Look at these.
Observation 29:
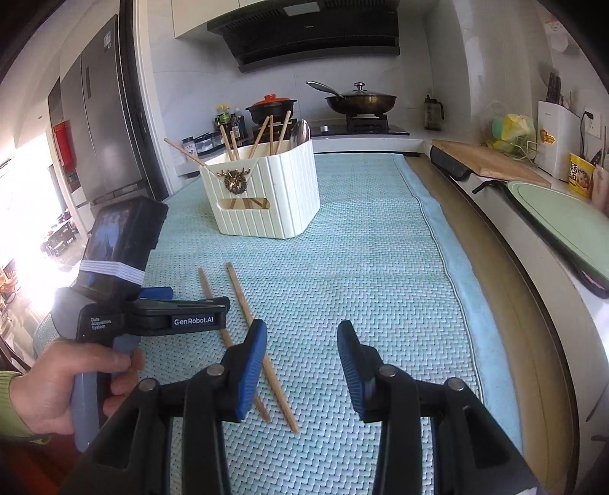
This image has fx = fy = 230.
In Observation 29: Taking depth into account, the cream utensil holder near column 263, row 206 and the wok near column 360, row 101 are 760 millimetres apart.
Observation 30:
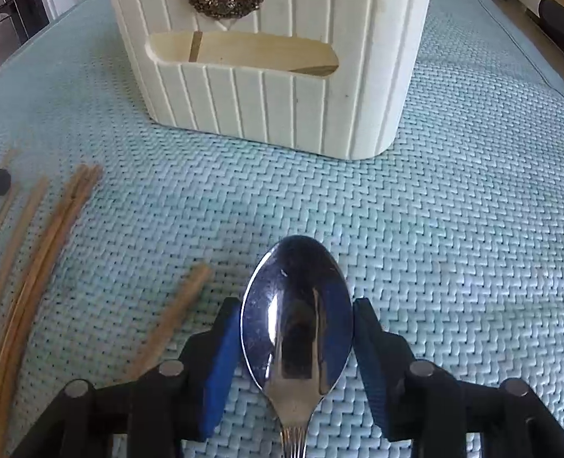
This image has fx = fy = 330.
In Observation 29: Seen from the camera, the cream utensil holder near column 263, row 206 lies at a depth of 318 millimetres.
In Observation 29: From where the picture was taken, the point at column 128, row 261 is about 123 millimetres away.
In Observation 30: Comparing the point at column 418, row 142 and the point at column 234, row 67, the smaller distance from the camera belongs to the point at column 234, row 67.
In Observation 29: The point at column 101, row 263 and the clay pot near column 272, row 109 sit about 1031 millimetres from each other.
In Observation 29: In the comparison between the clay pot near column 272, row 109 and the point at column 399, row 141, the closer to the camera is the point at column 399, row 141.
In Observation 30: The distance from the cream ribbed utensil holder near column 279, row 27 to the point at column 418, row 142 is 108 millimetres.
